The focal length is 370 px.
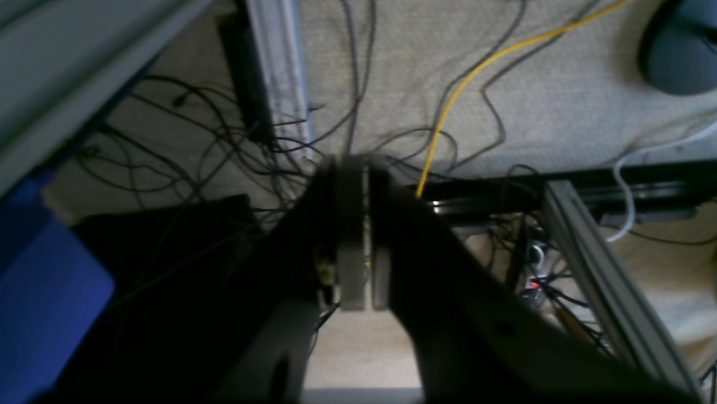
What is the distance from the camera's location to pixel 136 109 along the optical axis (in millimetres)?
688

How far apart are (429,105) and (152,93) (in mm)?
501

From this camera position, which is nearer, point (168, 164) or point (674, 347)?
point (674, 347)

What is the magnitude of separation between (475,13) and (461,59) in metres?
0.072

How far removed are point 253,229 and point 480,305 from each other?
859mm

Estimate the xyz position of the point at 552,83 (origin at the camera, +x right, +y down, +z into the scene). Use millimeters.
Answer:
(340, -206, 630)

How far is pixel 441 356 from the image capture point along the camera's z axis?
73 mm

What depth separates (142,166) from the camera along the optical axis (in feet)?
2.564

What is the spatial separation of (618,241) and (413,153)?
0.587m

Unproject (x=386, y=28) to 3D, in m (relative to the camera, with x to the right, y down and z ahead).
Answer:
(0.044, -0.271, 0.567)

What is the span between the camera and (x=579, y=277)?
0.617 metres

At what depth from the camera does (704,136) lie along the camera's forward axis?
69.4cm

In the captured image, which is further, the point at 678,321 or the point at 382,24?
the point at 678,321

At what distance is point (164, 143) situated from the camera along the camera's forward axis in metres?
0.743

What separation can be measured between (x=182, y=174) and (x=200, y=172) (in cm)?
4.2

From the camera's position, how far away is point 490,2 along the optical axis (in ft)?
1.772

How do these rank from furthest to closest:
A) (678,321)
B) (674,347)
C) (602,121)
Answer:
(678,321)
(602,121)
(674,347)

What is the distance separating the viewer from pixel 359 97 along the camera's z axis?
65.0 cm

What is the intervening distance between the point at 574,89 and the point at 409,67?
0.297m

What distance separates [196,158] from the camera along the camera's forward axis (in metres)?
0.767

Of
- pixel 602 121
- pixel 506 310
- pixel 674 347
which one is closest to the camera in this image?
pixel 506 310

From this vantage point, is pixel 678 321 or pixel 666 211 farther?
pixel 678 321

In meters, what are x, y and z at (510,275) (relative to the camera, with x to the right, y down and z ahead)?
(0.408, 0.195, 0.971)
